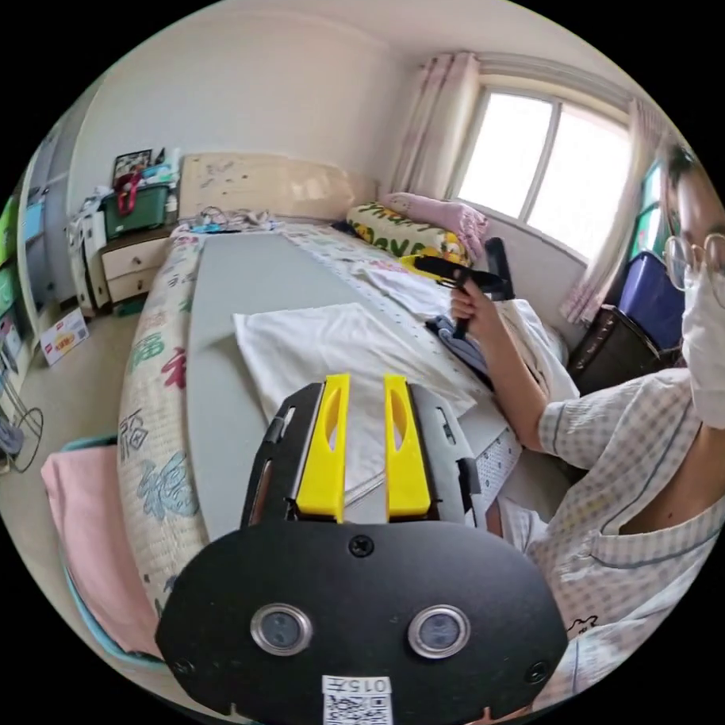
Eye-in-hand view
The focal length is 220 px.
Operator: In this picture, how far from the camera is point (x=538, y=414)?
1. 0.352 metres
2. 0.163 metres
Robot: 1. 0.352 metres
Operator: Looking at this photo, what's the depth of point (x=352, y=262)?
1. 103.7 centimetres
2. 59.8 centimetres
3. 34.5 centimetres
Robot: 1. 103.7 centimetres
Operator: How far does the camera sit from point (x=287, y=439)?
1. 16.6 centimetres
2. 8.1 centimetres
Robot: 2. 8.1 centimetres
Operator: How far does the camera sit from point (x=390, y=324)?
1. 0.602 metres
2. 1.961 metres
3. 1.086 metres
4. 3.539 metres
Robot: 1. 0.602 metres
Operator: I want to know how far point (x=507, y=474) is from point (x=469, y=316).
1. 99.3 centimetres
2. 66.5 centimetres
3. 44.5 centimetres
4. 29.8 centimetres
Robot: 4. 29.8 centimetres
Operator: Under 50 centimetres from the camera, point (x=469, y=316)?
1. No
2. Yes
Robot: 2. Yes
